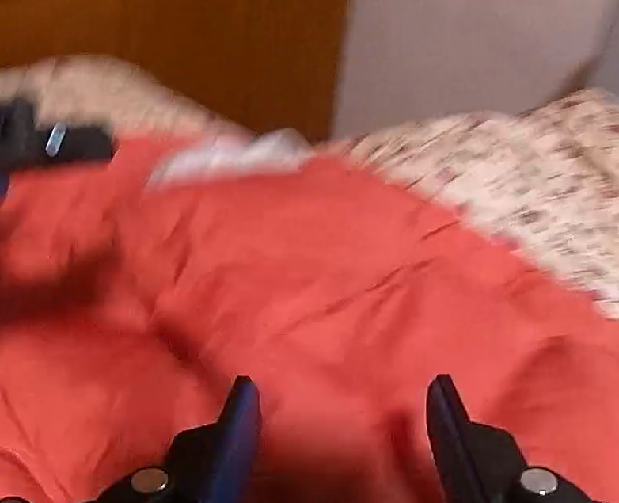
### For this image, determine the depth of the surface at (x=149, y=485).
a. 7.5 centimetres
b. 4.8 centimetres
a.

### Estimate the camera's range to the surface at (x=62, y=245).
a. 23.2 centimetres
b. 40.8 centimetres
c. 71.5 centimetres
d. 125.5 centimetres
a.

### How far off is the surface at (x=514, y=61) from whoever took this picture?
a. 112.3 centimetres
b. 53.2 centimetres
a.

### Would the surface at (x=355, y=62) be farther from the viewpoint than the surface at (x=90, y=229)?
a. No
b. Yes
b.

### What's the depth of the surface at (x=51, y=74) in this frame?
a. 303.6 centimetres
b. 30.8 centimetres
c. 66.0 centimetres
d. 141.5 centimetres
c.

